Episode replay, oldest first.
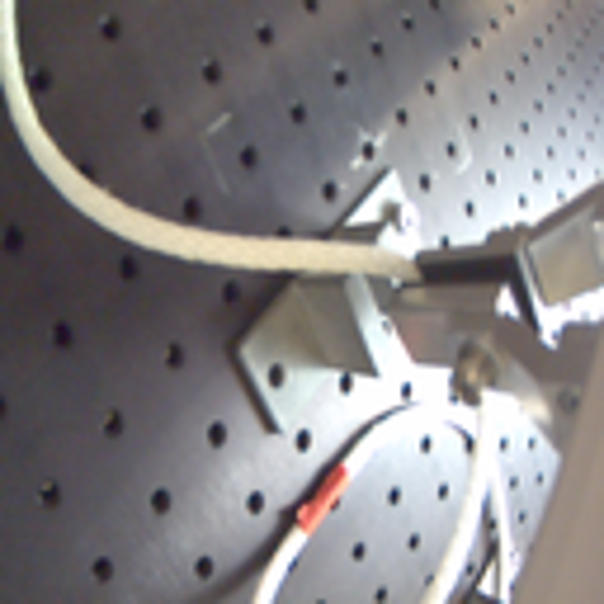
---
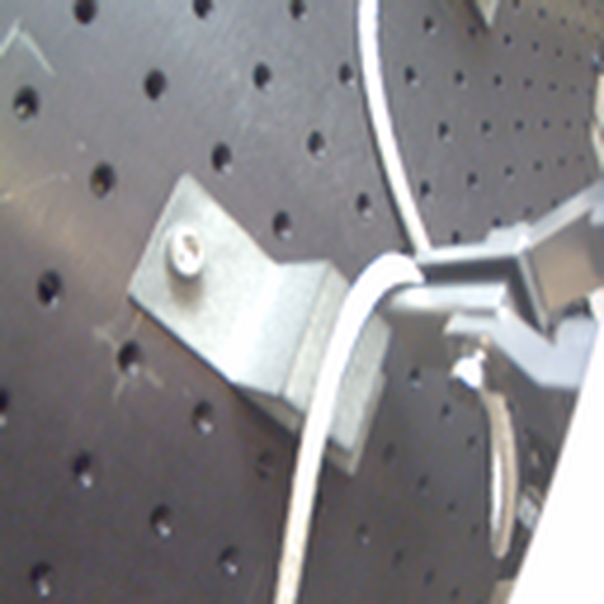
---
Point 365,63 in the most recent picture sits 16.6 centimeters from the camera.
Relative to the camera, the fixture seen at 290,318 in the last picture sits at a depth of 12.7 centimeters.
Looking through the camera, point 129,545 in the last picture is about 12.0 centimeters away.
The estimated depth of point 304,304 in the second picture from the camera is 12.4 centimeters.
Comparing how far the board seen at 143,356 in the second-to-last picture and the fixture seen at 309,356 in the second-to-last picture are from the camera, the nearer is the board.
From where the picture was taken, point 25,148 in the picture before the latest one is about 11.8 centimeters away.
